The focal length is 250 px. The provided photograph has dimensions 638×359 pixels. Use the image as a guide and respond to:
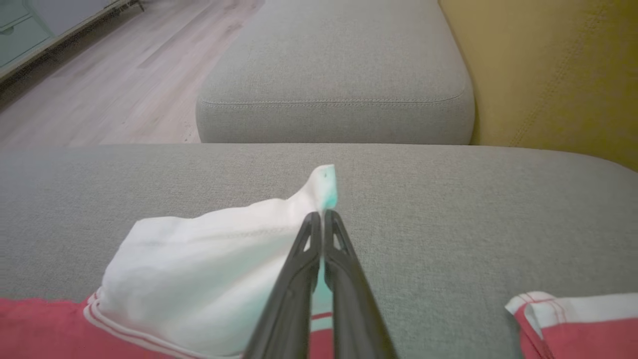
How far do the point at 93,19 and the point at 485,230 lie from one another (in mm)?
2986

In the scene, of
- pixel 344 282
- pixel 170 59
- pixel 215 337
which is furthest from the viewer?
pixel 170 59

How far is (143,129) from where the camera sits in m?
1.13

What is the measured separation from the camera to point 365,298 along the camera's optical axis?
64 millimetres

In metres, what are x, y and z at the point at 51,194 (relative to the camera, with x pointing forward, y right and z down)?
(0.326, -0.376, -0.007)

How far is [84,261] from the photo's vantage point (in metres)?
0.24

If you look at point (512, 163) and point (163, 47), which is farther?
point (163, 47)

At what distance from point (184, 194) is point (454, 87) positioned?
46.9 centimetres

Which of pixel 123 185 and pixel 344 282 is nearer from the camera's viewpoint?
pixel 344 282

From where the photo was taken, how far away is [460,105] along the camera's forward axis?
1.416 feet

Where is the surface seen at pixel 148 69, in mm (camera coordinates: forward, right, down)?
(1562, -1116, -853)

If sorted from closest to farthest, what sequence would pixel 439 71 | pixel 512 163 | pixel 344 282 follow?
1. pixel 344 282
2. pixel 512 163
3. pixel 439 71

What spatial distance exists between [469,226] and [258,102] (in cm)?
41.9

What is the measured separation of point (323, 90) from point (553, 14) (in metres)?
0.33

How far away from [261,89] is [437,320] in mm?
477

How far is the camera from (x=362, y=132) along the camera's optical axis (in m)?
0.46

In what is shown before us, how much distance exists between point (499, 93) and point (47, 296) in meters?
0.66

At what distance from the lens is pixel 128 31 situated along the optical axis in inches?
87.72

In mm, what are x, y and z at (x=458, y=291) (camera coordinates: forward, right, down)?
(186, 107, 71)

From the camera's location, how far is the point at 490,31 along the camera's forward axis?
43.6cm

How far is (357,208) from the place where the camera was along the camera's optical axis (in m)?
0.24

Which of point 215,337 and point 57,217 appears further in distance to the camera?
point 57,217

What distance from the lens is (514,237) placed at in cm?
21.0
